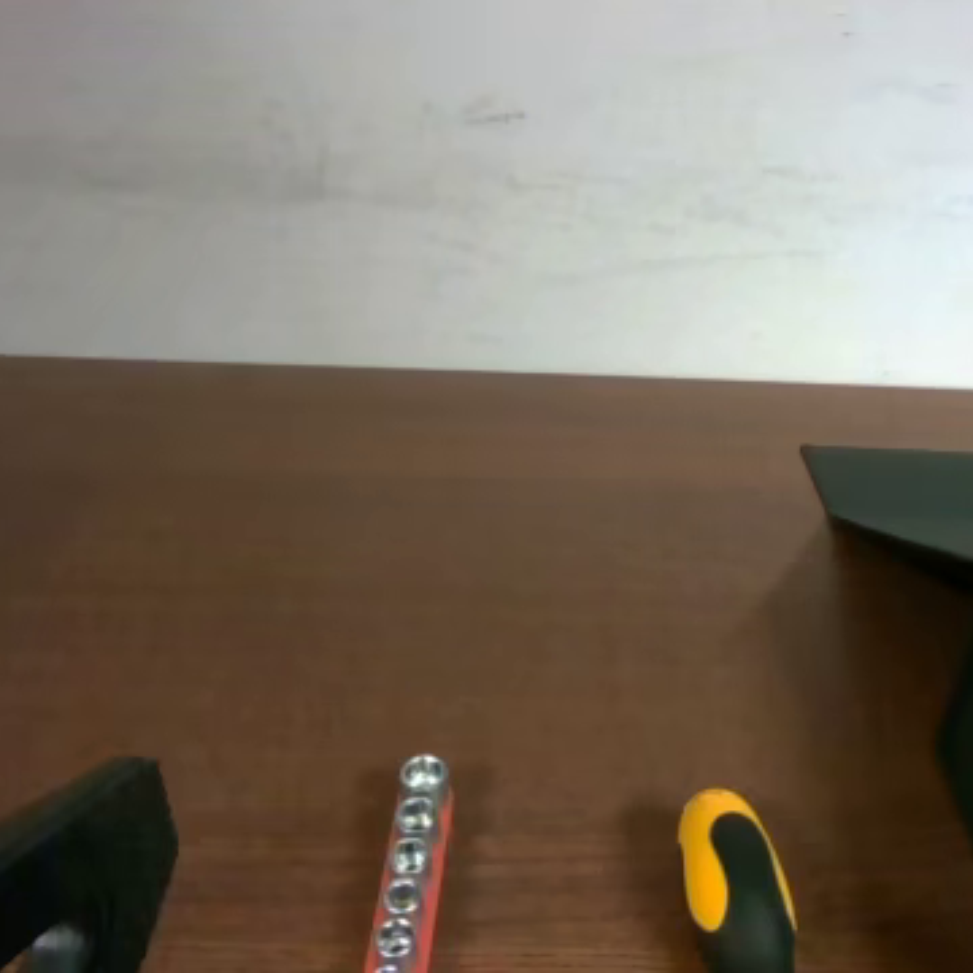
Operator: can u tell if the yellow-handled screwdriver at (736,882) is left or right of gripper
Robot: My answer: right.
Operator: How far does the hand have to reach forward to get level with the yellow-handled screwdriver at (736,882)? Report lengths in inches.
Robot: Still 4.0 inches.
